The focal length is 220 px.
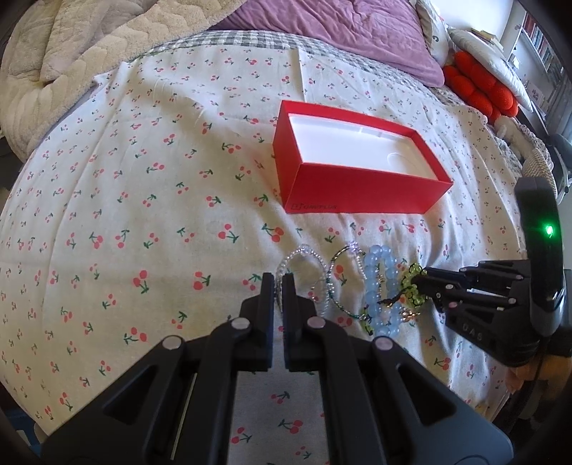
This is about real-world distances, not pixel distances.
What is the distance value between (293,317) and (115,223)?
16.7 cm

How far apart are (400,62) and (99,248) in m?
0.807

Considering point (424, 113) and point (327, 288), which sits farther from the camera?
point (424, 113)

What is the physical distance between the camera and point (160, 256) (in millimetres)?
147

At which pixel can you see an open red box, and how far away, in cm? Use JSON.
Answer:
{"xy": [357, 186], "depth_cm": 16.5}

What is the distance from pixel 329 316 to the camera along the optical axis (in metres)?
0.149

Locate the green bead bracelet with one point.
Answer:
(410, 275)

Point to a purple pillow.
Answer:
[340,32]

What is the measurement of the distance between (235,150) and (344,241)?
0.125 m

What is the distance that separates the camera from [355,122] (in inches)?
8.24

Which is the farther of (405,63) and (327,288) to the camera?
(405,63)

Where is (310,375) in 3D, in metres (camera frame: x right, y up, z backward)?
(0.023, -0.102, -0.123)

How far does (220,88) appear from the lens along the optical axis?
0.867 feet

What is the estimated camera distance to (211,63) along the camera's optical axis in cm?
27.2

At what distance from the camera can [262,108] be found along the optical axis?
0.247 metres

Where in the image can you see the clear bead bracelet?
(304, 248)

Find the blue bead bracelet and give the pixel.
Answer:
[371, 282]

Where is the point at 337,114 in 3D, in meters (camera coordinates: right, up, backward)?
(0.063, 0.114, -0.201)

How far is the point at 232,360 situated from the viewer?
0.061 meters

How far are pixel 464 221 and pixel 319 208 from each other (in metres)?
0.236

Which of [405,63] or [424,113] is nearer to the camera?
[424,113]

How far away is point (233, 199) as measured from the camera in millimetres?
179

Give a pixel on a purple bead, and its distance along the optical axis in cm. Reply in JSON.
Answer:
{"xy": [353, 245], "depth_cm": 18.0}
